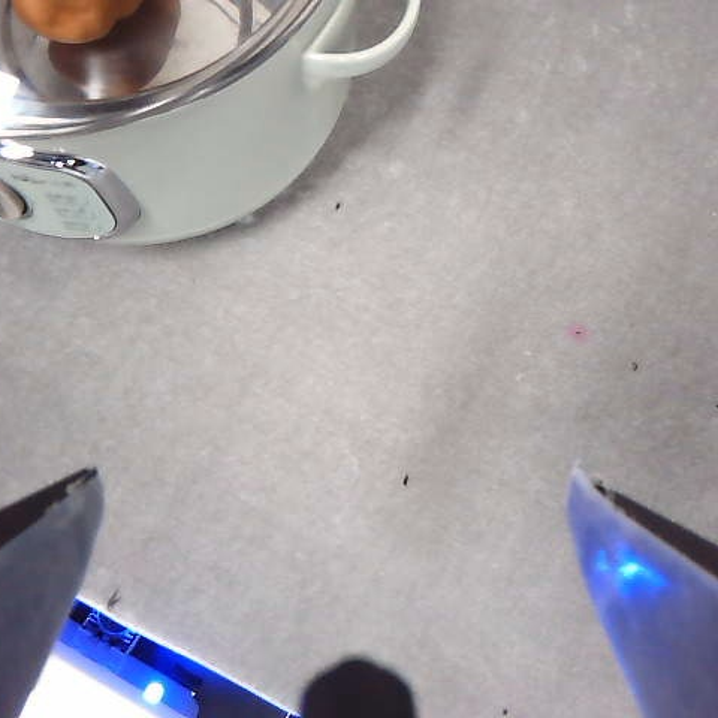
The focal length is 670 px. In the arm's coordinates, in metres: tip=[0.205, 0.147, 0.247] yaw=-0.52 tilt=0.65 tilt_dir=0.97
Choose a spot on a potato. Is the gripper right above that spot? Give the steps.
Potato: pixel (72, 27)
Spot straight below the gripper: (316, 527)
Gap right in the image ≈ -0.127 m
Gap up in the image ≈ 0.235 m
Image right, in the arm's axes = (cos(yaw), sin(yaw)) = (cos(-0.52), sin(-0.52)) = (0.868, -0.497)
Image up, in the arm's axes = (-sin(yaw), cos(yaw)) = (0.497, 0.868)
Move = gap right × image right + gap up × image up = -0.127 × (0.868, -0.497) + 0.235 × (0.497, 0.868) = (0.007, 0.267) m
Target = tip + move = (0.205, 0.147) + (0.007, 0.267) = (0.212, 0.414) m
Length of the move = √(0.007² + 0.267²) = 0.267 m
Lined up (within 0.02 m)? 0.267 ≥ 0.02, so no
